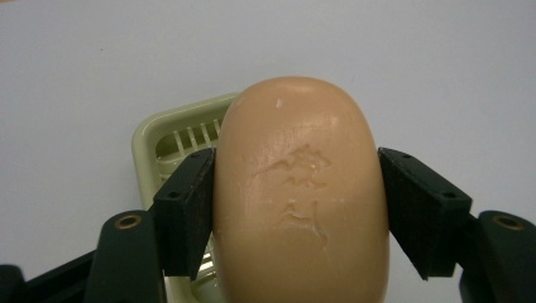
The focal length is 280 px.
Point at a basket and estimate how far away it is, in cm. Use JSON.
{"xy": [180, 130], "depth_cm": 17.5}
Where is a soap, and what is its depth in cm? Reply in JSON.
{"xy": [300, 229], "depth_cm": 7.3}
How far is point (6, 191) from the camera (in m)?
0.171
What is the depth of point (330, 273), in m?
0.071
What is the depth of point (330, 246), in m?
0.072
